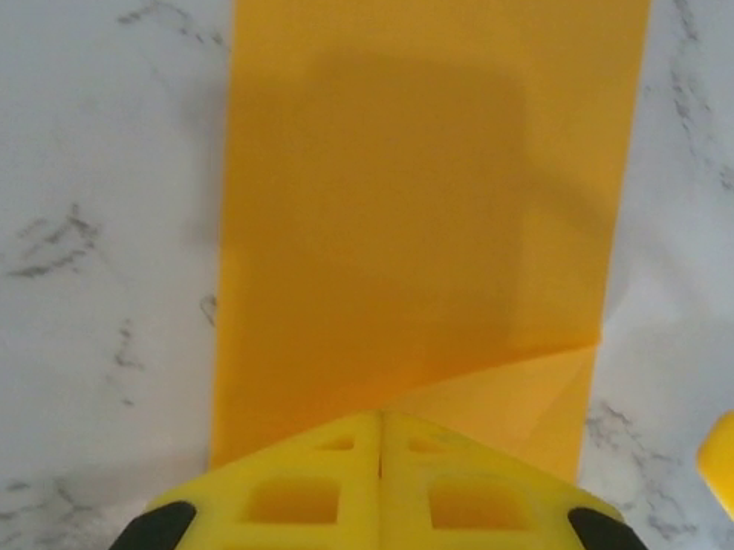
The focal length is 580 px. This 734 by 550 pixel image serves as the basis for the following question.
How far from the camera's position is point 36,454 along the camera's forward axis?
0.299 feet

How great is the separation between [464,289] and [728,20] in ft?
0.35

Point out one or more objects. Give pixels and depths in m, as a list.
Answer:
- paper [422, 164]: 0.114 m

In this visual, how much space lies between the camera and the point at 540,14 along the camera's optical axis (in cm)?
12.2

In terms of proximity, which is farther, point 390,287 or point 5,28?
point 390,287

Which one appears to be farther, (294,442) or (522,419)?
(522,419)

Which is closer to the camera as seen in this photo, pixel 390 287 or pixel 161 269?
pixel 161 269

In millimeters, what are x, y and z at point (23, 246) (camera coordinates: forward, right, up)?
(85, -50, 4)

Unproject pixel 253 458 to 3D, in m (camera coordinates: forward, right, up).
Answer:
(0.075, -0.015, -0.024)

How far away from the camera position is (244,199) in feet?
0.33

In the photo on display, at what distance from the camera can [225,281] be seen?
0.10m

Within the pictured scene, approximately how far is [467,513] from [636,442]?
113 mm

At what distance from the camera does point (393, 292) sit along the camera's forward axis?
0.12m

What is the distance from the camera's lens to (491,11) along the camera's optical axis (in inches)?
4.55

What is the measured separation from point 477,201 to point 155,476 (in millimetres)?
81

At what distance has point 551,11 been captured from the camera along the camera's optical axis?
12.3cm

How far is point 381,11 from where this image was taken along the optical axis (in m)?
0.10
